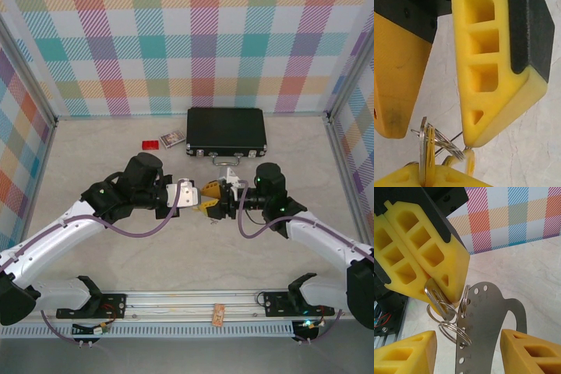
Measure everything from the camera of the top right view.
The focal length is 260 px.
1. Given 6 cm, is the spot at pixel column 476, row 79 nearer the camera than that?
Nope
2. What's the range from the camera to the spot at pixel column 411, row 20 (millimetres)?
The spot at pixel column 411, row 20 sits about 138 mm away.
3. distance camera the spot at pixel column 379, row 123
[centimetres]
Close to 11.6 cm.
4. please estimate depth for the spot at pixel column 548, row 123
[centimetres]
I'd estimate 32.9 cm.
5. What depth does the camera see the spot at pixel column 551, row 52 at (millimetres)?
Maybe 114 mm.
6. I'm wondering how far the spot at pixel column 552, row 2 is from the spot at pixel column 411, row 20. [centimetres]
approx 29.7 cm
